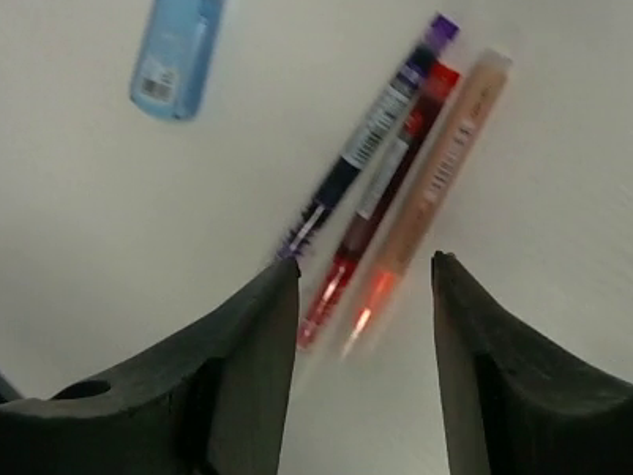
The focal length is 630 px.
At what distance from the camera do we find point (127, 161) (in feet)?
0.86

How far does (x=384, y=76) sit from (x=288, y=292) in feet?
0.36

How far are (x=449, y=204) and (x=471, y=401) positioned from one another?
13.5 centimetres

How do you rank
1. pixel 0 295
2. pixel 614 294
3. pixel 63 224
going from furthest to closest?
pixel 0 295 > pixel 63 224 > pixel 614 294

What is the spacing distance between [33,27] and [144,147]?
0.07 m

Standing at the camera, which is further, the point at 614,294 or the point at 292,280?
the point at 614,294

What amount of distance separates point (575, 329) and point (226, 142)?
5.62 inches

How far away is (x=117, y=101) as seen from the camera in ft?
0.85

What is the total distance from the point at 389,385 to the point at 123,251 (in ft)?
0.40

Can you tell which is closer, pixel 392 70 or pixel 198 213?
pixel 392 70

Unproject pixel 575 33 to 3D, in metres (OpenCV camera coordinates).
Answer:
(0.081, -0.064, 0.185)

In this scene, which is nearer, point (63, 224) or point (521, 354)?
point (521, 354)

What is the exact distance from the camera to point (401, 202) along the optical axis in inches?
8.44

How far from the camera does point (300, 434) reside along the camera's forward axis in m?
0.25

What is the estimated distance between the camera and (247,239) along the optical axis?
0.799 ft

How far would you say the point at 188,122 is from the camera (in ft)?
0.81

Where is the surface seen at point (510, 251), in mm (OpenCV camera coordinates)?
(65, 5, 203)

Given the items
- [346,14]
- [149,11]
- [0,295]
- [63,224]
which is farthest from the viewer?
[0,295]

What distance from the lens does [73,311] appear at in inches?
11.17

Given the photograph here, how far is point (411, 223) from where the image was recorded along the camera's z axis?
0.21 m

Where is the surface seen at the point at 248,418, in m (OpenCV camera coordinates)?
(-0.010, 0.027, 0.097)

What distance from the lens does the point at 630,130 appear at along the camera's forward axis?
18.2 cm

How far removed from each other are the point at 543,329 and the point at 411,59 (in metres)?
0.10
